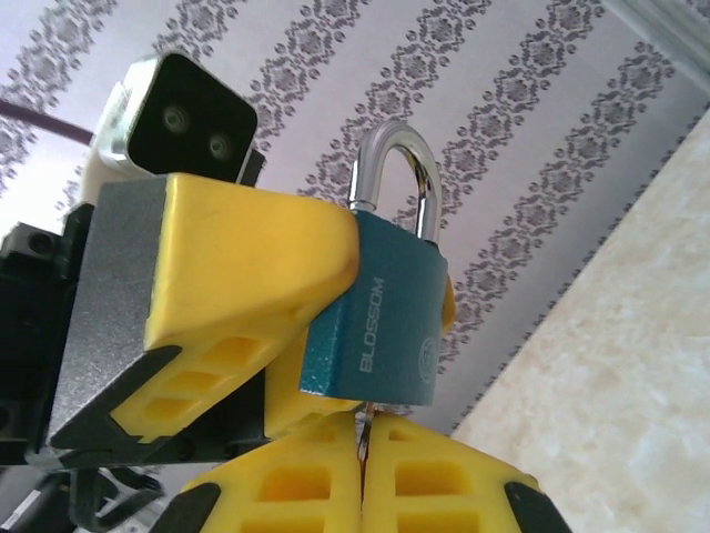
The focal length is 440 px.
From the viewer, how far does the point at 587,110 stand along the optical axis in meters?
0.620

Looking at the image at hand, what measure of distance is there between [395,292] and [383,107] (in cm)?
57.8

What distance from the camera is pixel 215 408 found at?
13.4cm

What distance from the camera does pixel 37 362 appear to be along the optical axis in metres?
0.104

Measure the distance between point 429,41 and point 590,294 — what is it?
399 mm

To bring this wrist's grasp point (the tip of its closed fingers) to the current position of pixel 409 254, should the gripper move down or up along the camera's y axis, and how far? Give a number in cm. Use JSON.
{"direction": "up", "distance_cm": 3.9}

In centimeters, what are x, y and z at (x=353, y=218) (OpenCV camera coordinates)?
(0.0, -1.0, 8.0)

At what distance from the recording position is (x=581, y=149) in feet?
2.062

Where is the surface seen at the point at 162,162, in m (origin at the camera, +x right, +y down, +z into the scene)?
(-0.063, -0.035, 0.142)

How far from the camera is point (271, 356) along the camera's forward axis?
0.284 ft

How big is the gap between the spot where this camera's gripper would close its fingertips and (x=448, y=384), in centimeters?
61.4

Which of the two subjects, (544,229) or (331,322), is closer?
(331,322)

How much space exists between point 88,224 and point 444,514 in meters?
0.114

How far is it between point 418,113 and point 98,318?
1.949 feet

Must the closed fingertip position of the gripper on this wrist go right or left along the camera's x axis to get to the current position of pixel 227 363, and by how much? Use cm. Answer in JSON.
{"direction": "left", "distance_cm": 2.5}

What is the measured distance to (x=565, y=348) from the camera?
1.671 feet

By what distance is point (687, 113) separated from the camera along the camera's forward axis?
62.2cm

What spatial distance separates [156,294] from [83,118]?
2.167ft

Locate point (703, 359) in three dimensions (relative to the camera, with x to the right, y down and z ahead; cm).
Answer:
(28.0, 7.1, 34.7)

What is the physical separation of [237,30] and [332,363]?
0.637m

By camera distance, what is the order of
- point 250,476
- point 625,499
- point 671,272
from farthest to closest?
point 671,272 → point 625,499 → point 250,476

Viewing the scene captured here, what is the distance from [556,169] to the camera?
632 mm

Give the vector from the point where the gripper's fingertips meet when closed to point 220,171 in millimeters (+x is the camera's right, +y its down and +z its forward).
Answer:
(-50, -72, 65)

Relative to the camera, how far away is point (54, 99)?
1.945 feet

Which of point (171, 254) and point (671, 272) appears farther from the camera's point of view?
point (671, 272)

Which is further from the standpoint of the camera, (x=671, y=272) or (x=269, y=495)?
(x=671, y=272)

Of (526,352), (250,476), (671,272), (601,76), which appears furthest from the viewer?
(601,76)
